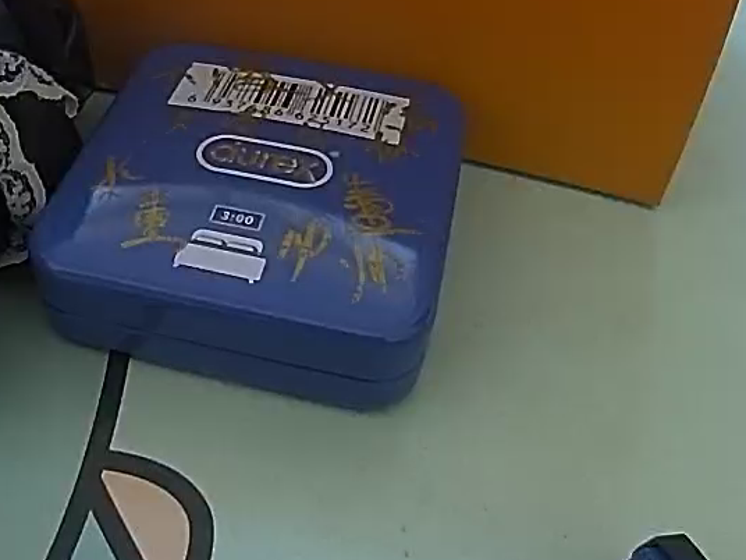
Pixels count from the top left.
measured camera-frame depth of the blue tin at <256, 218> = 13.0 centimeters.
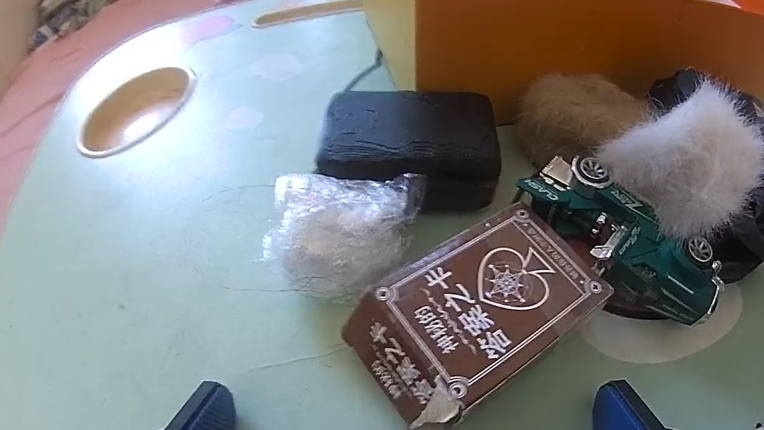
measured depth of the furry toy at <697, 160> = 8.9 centimeters.
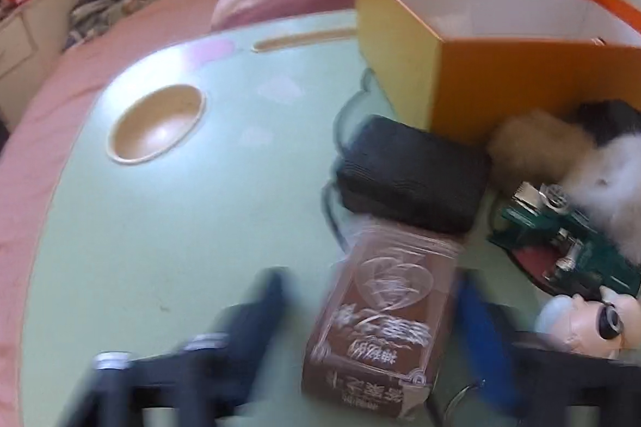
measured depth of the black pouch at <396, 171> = 12.1 centimeters.
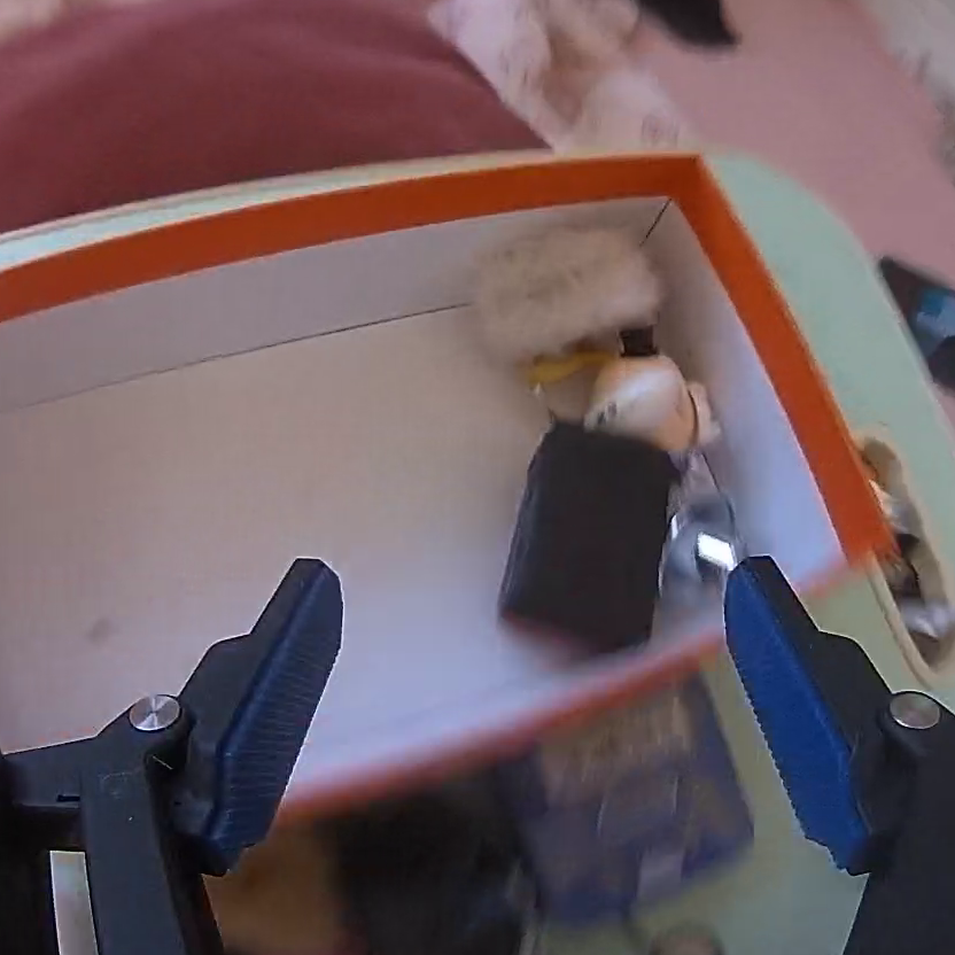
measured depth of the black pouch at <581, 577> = 17.3 centimeters.
